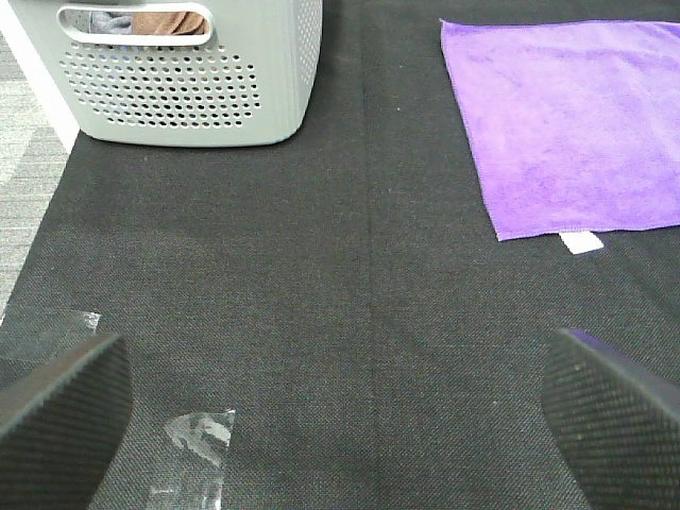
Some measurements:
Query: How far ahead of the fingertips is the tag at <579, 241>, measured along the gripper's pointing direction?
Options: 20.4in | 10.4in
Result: 10.4in
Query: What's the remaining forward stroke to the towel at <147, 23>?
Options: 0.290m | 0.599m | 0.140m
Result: 0.290m
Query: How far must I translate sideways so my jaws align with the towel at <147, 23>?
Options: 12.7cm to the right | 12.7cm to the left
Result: 12.7cm to the left
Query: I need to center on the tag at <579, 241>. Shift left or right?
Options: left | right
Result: right
